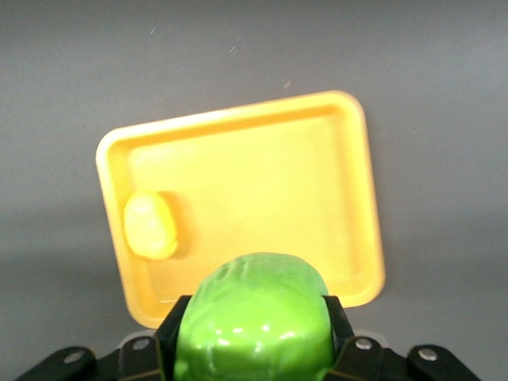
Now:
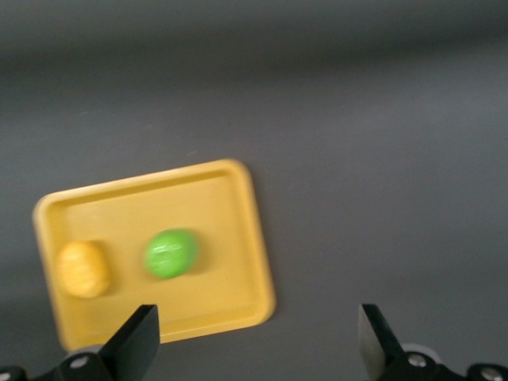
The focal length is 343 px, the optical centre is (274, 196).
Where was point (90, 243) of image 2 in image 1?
[159, 195]
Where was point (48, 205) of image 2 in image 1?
[112, 145]
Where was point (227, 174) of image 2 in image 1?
[334, 112]
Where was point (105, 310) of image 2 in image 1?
[175, 275]
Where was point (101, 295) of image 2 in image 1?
[170, 257]
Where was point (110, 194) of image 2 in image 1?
[185, 134]
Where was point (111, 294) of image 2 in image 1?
[181, 256]
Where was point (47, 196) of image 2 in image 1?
[111, 133]
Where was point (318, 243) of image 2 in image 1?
[444, 208]
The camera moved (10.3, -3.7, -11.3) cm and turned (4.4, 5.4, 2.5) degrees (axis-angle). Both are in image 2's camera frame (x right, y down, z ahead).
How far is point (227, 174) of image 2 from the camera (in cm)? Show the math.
Match in image 1: (334, 112)
Lens distortion: small
Without the rotation = (334, 112) rotated by (-4.4, -5.4, -2.5) degrees = (297, 138)
Disparity in x = 297 - 227 = 70 px
Pixels from centre = 297 - 274 = 23 px
Depth = (focal length * move right - pixels from centre * move ahead) / disparity = (343 * 10.3 - 23 * (-11.3)) / 70 = (3532.9 - (-259.9)) / 70 = 3792.8 / 70 = 54.2 cm
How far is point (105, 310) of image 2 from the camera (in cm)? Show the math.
Match in image 1: (175, 275)
Lens distortion: small
Without the rotation = (175, 275) rotated by (-4.4, -5.4, -2.5) degrees = (141, 312)
Disparity in x = 141 - 105 = 36 px
Pixels from centre = 141 - 274 = -133 px
Depth = (focal length * move right - pixels from centre * move ahead) / disparity = (343 * 10.3 - (-133) * (-11.3)) / 36 = (3532.9 - 1502.9) / 36 = 2030 / 36 = 56.4 cm
